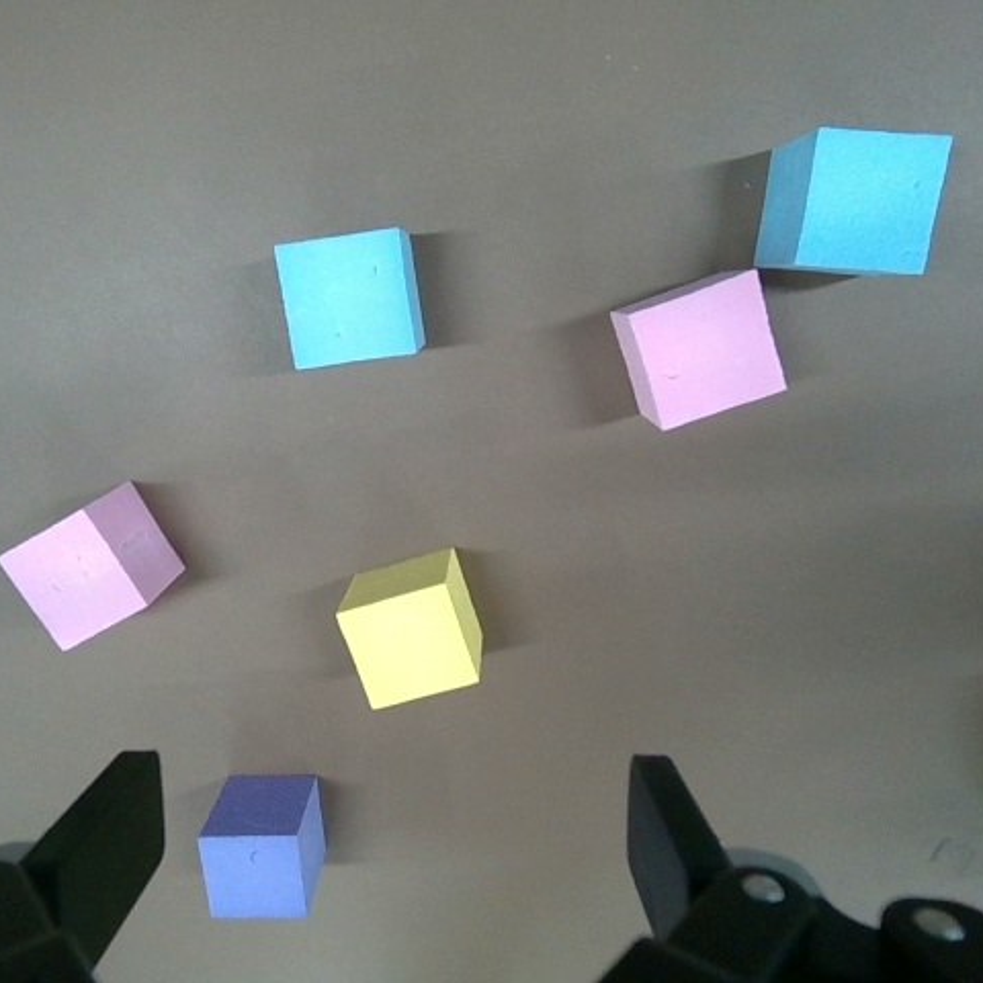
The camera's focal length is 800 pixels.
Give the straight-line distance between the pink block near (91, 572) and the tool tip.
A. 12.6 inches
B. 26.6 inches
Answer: A. 12.6 inches
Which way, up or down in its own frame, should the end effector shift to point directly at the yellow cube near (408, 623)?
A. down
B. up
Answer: A. down
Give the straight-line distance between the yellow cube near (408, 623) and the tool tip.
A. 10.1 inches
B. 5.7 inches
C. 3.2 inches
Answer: A. 10.1 inches
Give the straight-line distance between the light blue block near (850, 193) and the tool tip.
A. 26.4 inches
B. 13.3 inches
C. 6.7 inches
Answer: B. 13.3 inches
